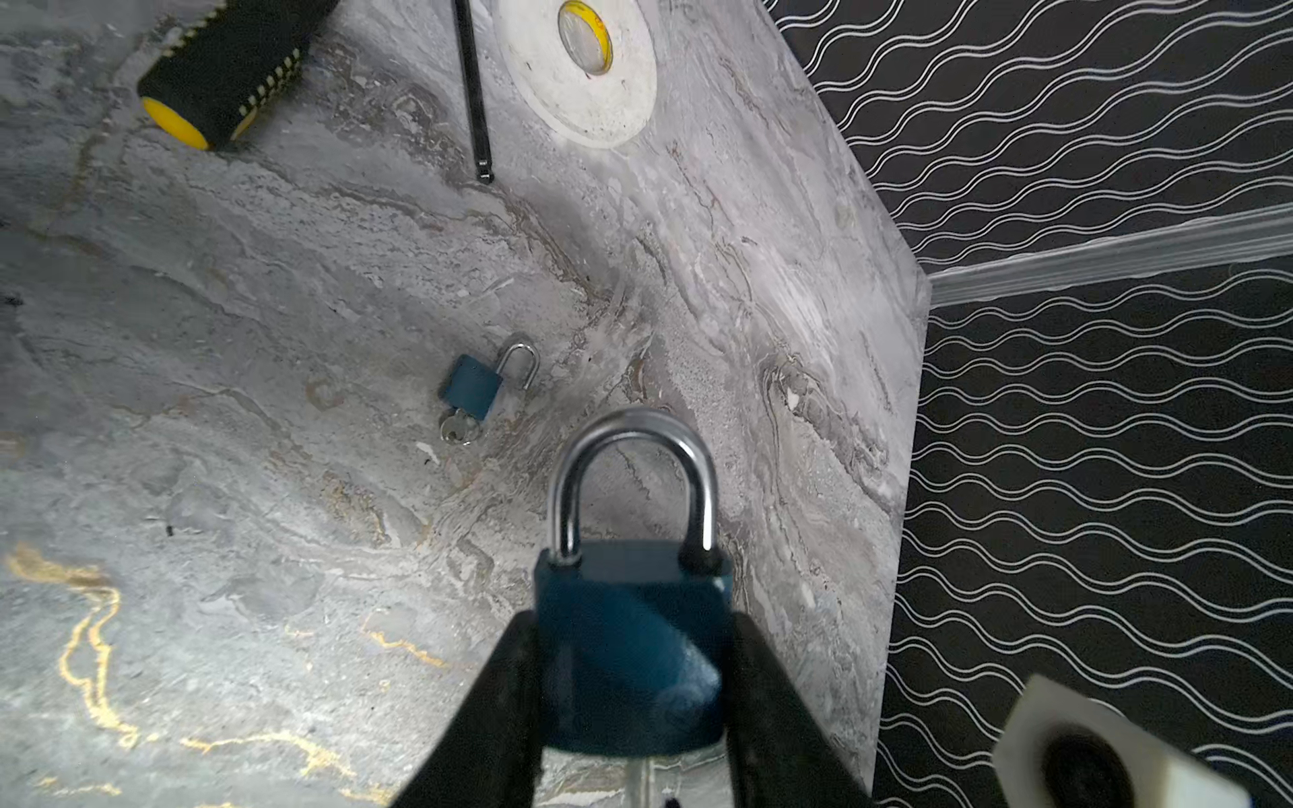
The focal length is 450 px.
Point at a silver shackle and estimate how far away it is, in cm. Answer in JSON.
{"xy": [640, 422], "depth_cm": 8.2}
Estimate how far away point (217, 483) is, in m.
0.18
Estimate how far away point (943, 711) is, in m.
0.52
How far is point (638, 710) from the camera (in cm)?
8.0
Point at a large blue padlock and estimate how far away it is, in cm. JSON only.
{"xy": [630, 601], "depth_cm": 7.9}
